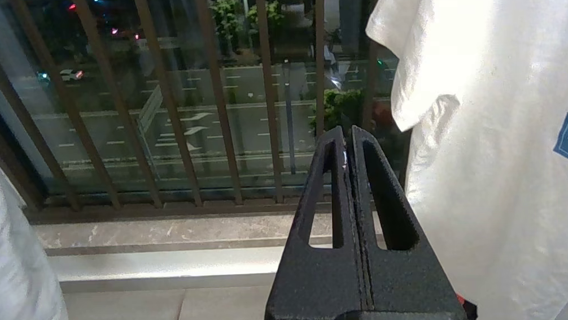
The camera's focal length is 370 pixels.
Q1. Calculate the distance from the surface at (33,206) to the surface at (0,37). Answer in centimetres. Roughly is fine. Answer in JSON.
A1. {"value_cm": 55}

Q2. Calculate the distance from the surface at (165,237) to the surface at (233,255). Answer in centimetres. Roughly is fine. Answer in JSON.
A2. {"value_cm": 23}

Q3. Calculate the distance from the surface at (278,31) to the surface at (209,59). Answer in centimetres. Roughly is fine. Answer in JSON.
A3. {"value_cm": 19}

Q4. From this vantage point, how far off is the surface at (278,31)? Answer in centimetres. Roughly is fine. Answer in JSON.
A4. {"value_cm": 87}

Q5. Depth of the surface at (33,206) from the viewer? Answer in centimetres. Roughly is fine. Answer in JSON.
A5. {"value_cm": 123}

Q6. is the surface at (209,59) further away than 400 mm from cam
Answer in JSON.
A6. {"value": true}

